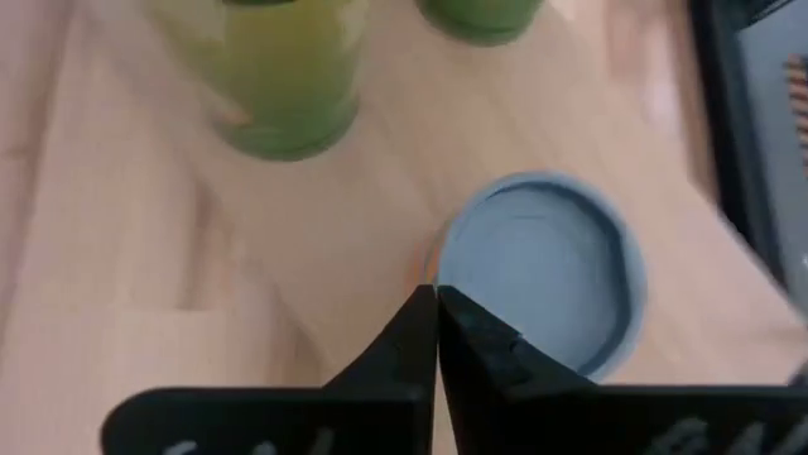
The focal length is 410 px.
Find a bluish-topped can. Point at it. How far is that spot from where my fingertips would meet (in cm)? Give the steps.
Where the fingertips would meet: pixel (440, 300), depth ~ 10.9 cm
Bluish-topped can: pixel (543, 273), depth ~ 14.0 cm
Ahead = object depth - fingertip depth = 14.0 - 10.9 = 3.1 cm
Right of the fingertips ~ 3.8 cm
Down from the fingertips ~ -0.4 cm
Distance = sqrt(ahead**2 + right**2 + down**2) = sqrt(3.1**2 + 3.8**2 + (-0.4)**2) = 4.9 cm
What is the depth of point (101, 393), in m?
0.182
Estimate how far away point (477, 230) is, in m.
0.137
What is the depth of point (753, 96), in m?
0.267
